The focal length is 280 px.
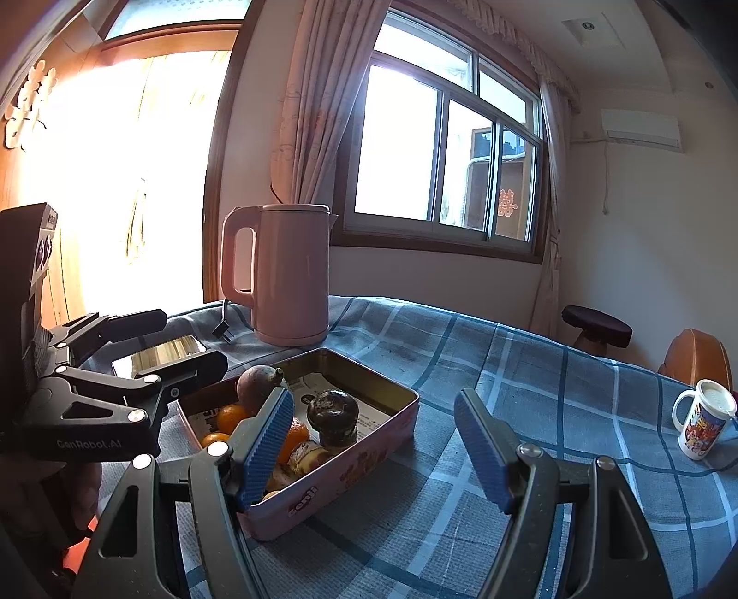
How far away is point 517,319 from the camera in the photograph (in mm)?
2125

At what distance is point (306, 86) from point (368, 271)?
0.891 metres

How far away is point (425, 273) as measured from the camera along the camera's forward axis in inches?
59.43

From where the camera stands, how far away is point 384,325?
496 mm

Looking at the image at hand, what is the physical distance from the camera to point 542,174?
6.007 ft

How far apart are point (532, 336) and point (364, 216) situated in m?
1.049

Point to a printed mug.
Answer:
(703,423)

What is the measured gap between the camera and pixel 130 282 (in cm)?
163.8

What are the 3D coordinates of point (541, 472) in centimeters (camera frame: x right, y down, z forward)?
(4.7, 4.3, 6.0)

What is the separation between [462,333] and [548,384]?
0.166 m

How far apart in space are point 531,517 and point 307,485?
156mm

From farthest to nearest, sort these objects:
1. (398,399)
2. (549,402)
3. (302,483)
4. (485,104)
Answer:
(485,104)
(549,402)
(398,399)
(302,483)

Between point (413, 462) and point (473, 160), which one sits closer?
point (413, 462)

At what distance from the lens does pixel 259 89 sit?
79.7 centimetres

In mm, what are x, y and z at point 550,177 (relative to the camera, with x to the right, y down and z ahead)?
(1465, -1154, 1793)

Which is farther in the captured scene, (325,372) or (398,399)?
(325,372)

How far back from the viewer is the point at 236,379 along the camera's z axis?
0.266m

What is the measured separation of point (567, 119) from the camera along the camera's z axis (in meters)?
1.588
